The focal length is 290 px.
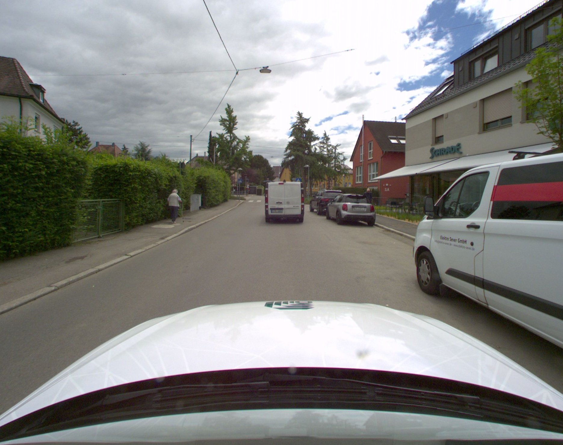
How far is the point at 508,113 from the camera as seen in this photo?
13.1m

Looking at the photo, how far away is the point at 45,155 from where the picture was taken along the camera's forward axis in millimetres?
6351

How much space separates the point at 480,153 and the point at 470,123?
6.46 ft

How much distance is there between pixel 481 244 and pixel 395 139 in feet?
106

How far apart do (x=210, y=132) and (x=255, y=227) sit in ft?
223

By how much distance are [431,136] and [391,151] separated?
12642 mm

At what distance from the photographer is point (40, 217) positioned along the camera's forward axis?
675 cm

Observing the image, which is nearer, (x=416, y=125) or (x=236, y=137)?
(x=416, y=125)

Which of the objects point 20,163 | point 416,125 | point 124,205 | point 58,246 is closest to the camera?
point 20,163

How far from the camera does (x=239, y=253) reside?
7.26 meters

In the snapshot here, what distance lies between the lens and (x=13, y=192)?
5801 millimetres

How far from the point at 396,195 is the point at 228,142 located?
78.6 ft

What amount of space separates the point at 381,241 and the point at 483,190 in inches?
229

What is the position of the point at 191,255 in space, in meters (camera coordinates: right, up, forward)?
(-2.16, -0.76, 7.13)

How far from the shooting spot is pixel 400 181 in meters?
31.2

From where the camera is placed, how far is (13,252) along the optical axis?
6.21 metres

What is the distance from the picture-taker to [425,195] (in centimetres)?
438

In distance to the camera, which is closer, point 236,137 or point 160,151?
point 160,151

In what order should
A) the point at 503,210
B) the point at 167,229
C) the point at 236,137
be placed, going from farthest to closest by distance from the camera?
1. the point at 236,137
2. the point at 167,229
3. the point at 503,210

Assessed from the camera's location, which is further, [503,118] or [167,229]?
[503,118]

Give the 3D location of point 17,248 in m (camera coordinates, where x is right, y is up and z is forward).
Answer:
(-5.52, -0.50, 6.26)

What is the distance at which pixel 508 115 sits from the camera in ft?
42.7

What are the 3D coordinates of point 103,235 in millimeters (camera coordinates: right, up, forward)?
(-5779, -379, 9645)
